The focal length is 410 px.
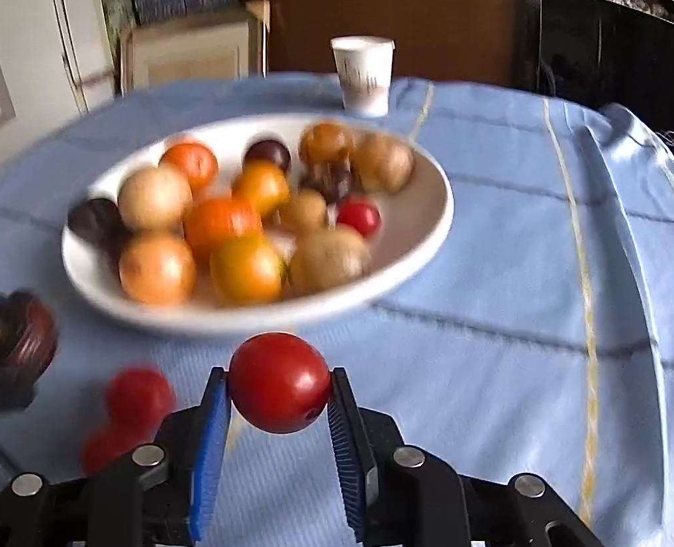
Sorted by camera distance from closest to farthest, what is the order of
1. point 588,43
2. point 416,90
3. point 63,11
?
point 416,90, point 588,43, point 63,11

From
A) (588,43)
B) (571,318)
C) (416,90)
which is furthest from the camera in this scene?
(588,43)

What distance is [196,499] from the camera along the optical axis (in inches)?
2.71

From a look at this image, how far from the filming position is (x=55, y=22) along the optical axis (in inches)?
39.66

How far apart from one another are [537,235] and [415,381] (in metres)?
0.15

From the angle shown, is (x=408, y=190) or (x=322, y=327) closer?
(x=322, y=327)

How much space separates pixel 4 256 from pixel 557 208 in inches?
18.41

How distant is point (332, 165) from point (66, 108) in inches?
57.71

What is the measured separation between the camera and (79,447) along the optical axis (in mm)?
149

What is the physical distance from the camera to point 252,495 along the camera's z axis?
0.463 ft

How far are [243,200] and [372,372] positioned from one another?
0.12 m

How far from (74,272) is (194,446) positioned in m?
0.16

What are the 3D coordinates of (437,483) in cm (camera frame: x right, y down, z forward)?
(2.2, 4.2, 7.3)

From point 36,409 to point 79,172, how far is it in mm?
319

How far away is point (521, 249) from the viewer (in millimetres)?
253

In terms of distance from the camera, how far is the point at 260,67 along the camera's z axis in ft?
3.94

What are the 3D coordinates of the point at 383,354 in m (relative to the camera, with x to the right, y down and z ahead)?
(0.023, 0.039, 0.194)

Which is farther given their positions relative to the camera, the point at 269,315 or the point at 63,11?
the point at 63,11

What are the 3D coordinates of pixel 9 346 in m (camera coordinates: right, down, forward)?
(-0.111, 0.025, 0.105)

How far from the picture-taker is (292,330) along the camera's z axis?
0.674 feet

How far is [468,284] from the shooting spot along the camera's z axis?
0.23 meters

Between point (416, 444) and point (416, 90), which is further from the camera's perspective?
point (416, 90)

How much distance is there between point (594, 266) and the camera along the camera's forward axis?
23.5cm
